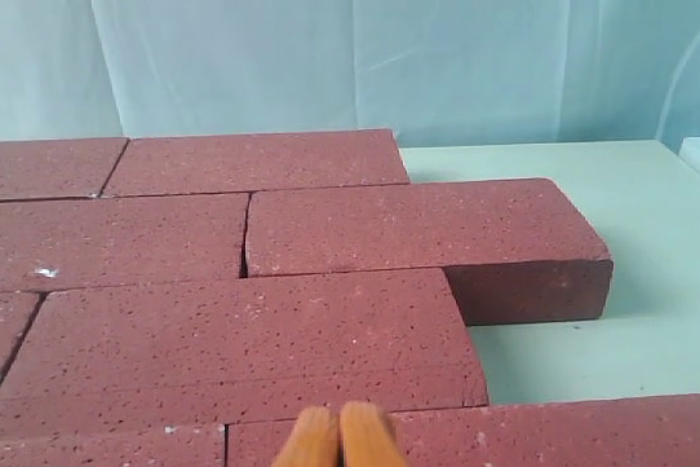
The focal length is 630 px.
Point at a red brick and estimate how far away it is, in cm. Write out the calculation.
Position in the image: (190, 164)
Edge pixels: (117, 168), (399, 156)
Span in the image = sqrt((399 - 117)^2 + (168 - 156)^2) = 282 px
Real span ≈ 23.2 cm
Depth = focal length * real span / span in the image = 630 * 23.2 / 282 = 51.8 cm
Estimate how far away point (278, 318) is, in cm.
35.6
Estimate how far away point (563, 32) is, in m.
0.630
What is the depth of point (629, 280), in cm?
47.3
